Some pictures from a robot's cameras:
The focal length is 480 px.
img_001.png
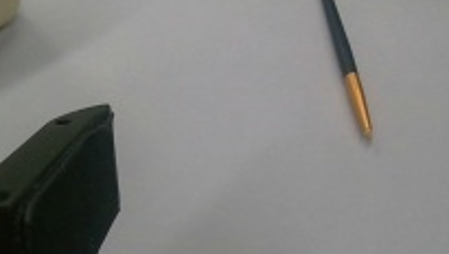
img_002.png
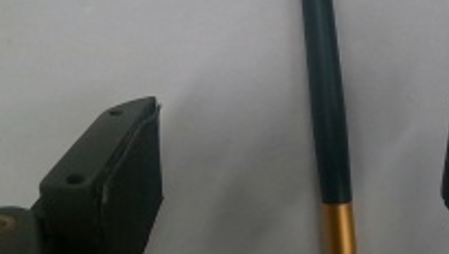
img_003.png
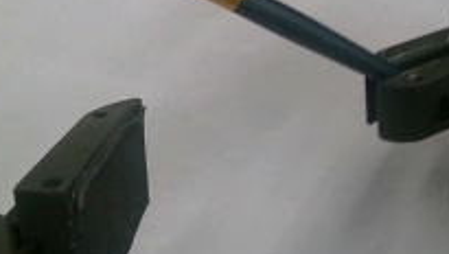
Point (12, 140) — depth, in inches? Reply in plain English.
Depth: 7.0 inches.
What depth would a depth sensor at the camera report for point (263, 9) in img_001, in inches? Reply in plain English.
Roughly 10.8 inches from the viewpoint.
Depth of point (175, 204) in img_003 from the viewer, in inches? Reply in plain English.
The depth is 7.4 inches.
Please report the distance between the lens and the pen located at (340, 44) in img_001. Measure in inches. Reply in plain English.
It's about 10.1 inches away.
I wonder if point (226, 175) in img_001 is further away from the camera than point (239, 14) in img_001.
No
